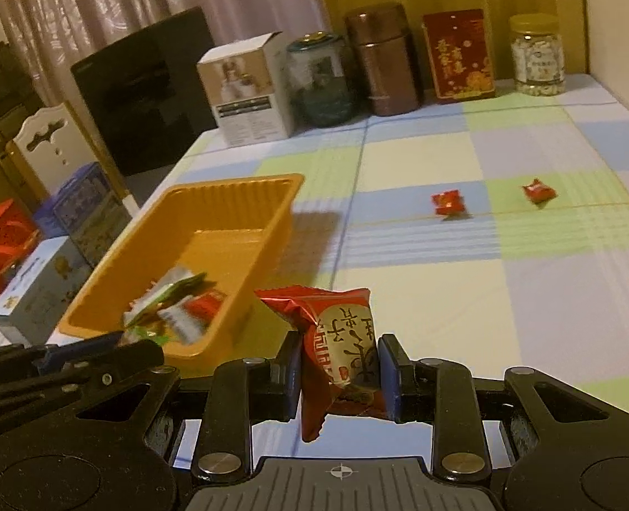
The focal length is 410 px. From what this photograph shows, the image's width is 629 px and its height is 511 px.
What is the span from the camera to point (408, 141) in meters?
0.619

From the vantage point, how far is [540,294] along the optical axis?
33.2 cm

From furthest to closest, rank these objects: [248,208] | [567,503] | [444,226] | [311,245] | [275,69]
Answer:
[275,69]
[248,208]
[311,245]
[444,226]
[567,503]

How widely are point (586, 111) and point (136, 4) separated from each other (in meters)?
1.743

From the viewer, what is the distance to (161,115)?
3.221ft

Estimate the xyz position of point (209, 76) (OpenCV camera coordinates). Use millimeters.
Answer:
(-194, -323, 691)

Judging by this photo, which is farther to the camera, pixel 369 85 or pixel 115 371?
pixel 369 85

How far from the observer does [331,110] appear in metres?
0.716

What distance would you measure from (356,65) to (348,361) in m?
0.685

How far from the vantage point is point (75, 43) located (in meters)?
1.628

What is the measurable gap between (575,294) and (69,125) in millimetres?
1740

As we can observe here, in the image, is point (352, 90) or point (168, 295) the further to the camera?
point (352, 90)

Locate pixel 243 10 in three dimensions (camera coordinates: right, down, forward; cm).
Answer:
(-30.4, -98.9, 146.2)

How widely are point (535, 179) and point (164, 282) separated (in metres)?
0.454

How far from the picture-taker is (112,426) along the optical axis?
65 millimetres

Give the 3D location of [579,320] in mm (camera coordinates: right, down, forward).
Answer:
(222, 57, 296)

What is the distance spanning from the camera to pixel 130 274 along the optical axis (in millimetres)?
478

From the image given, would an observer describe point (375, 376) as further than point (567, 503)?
Yes

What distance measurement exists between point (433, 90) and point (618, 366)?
63.1cm

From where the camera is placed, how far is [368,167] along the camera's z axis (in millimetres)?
591

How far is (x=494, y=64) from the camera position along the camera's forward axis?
69.2 centimetres

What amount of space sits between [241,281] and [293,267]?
11.1 centimetres

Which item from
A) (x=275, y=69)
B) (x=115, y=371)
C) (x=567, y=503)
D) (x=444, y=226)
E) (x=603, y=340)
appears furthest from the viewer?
(x=275, y=69)
